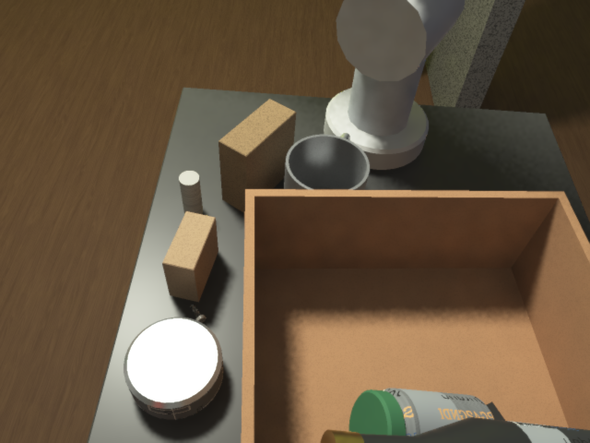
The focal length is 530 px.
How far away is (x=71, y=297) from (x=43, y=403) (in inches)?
11.39

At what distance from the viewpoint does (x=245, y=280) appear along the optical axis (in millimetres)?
415

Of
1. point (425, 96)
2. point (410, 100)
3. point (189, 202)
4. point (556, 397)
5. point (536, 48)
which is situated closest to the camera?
point (556, 397)

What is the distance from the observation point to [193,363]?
0.458m

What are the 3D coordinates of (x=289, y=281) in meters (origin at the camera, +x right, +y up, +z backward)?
(-0.006, -0.063, -0.555)

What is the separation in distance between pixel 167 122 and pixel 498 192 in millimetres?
1583

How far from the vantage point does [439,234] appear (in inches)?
20.83

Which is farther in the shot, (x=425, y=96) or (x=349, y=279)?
(x=425, y=96)

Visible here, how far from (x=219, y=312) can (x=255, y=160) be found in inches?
6.41

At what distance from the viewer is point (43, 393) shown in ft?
4.157

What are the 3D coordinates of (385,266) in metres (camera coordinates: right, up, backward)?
(0.098, -0.048, -0.569)

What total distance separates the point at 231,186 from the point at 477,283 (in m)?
0.288

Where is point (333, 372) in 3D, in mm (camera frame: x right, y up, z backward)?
(36, -141, -495)

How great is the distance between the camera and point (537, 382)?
0.501 m

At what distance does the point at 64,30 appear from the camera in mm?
2213

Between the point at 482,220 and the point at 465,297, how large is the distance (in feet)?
0.301

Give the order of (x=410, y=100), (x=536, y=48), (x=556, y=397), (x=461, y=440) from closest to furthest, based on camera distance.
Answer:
(x=461, y=440) → (x=556, y=397) → (x=410, y=100) → (x=536, y=48)

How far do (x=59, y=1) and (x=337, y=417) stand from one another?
8.082ft

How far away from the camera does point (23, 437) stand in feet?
3.947

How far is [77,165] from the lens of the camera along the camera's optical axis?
1.738 metres

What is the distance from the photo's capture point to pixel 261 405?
47.1 cm

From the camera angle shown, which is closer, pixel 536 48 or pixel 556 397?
pixel 556 397

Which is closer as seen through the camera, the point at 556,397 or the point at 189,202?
the point at 556,397
